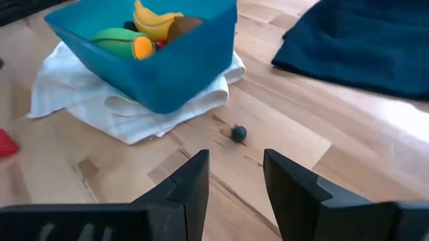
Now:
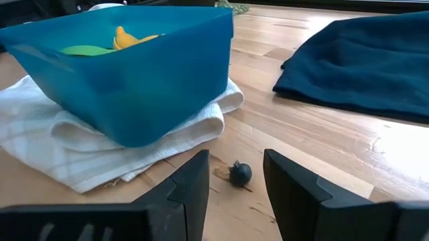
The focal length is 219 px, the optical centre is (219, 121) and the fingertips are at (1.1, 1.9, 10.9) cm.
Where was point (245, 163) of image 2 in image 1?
[242, 126]
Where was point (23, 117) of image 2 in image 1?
[80, 90]
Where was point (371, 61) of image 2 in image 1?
[364, 34]
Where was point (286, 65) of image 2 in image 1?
[287, 37]
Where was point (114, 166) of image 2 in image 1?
[150, 126]
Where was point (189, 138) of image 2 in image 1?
[202, 105]
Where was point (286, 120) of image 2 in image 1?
[279, 90]
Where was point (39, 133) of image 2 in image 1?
[93, 102]
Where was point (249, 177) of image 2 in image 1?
[244, 136]
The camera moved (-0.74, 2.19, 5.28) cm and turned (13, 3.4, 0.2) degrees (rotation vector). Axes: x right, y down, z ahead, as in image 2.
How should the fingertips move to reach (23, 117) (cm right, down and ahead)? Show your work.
Same point in image 1: (80, 90)
Lens distortion: small
Without the rotation = (80, 90) rotated by (-13, -3.4, -0.2) degrees = (62, 140)
Shift in x = 62 − 23 = 39 px
Pixels from centre = 62 − 219 = -157 px
Depth = (focal length × move right − pixels from centre × move ahead) ÷ shift = (219 × (-0.74) − (-157) × 5.28) ÷ 39 = (-162.06 − (-828.96)) ÷ 39 = 666.9 ÷ 39 = 17.1 cm
Right of the camera ≈ -15.5 cm
Down from the camera ≈ -0.3 cm
From the fingertips = (right, down, depth) − fingertips = (-15.5, -0.3, 17.1) − (1.1, 1.9, 10.9) = (-16.6, -2.2, 6.2) cm
If I closed now, would that point be between the fingertips? no
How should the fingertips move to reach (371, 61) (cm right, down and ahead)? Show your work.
Same point in image 1: (364, 34)
Lens distortion: small
Without the rotation = (364, 34) rotated by (-13, -3.4, -0.2) degrees = (338, 89)
Shift in x = 338 − 371 = -33 px
Pixels from centre = 338 − 219 = 119 px
Depth = (focal length × move right − pixels from centre × move ahead) ÷ shift = (219 × (-0.74) − 119 × 5.28) ÷ (-33) = (-162.06 − 628.32) ÷ (-33) = -790.38 ÷ (-33) = 24.0 cm
Right of the camera ≈ 17.0 cm
Down from the camera ≈ -6.6 cm
From the fingertips = (right, down, depth) − fingertips = (17.0, -6.6, 24.0) − (1.1, 1.9, 10.9) = (15.9, -8.5, 13.1) cm
If I closed now, would that point be between the fingertips? no
